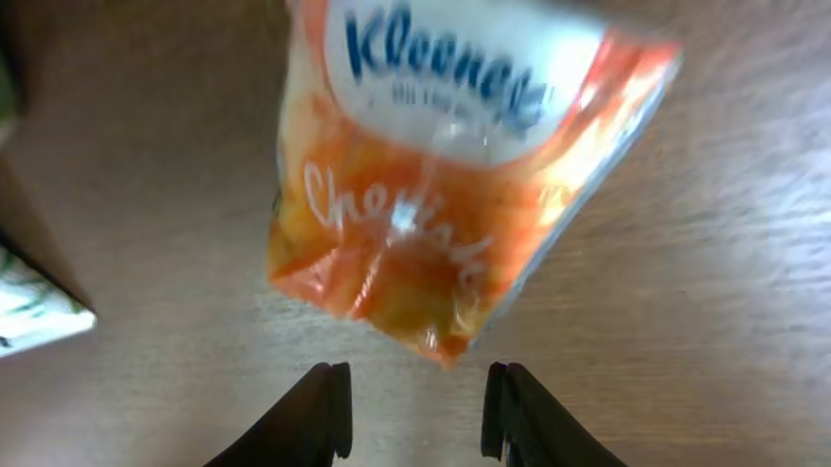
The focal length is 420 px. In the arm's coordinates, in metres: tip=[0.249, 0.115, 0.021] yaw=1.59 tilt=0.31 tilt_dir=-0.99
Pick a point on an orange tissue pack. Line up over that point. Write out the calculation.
Orange tissue pack: pixel (465, 112)
Spot straight below the gripper: (440, 297)
Offset right in the picture ≈ 0.006 m
Offset up in the picture ≈ 0.060 m
Picture right, in the arm's axes = (cos(yaw), sin(yaw)) = (cos(1.59), sin(1.59)) = (-0.019, 1.000)
Picture up, in the arm's axes = (-sin(yaw), cos(yaw)) = (-1.000, -0.019)
Move = offset right × picture right + offset up × picture up = 0.006 × (-0.019, 1.000) + 0.060 × (-1.000, -0.019) = (-0.060, 0.005) m
New position = tip + move = (0.249, 0.115) + (-0.060, 0.005) = (0.189, 0.120) m
Length of the move = √((-0.060)² + 0.005²) = 0.060 m
Lined up to begin with (within 0.02 m)? 0.060 ≥ 0.02, so no
